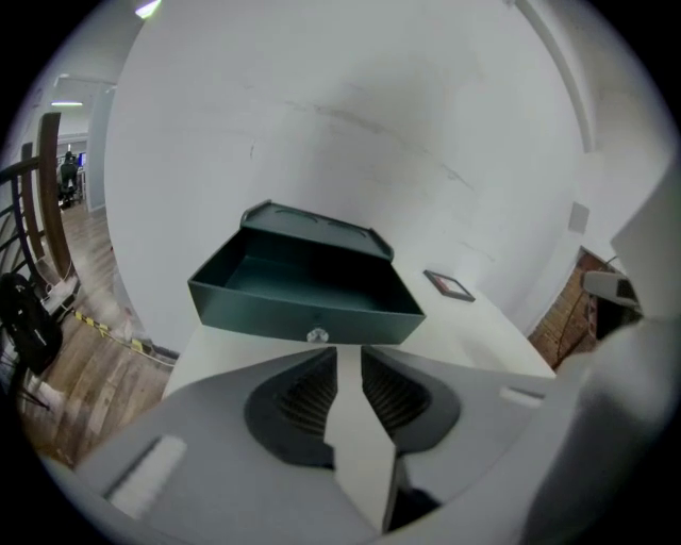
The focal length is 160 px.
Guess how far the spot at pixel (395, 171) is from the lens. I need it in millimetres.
307 mm
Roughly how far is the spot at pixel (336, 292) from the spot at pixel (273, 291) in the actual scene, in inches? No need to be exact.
4 in
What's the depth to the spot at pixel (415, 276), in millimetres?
429 mm
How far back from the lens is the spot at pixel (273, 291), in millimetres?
214 mm
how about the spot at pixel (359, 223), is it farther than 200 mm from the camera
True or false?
True
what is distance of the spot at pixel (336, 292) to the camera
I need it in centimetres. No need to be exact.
26 cm
